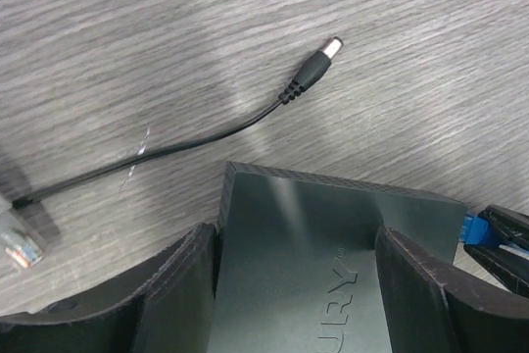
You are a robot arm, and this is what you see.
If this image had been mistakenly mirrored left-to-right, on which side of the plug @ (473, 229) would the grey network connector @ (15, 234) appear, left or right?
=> right
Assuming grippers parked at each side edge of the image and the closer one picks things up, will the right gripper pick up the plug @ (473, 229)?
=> yes
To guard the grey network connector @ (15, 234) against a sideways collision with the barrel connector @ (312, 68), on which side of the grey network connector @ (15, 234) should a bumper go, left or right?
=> right
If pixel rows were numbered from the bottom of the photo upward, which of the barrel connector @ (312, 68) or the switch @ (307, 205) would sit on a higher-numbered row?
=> the barrel connector
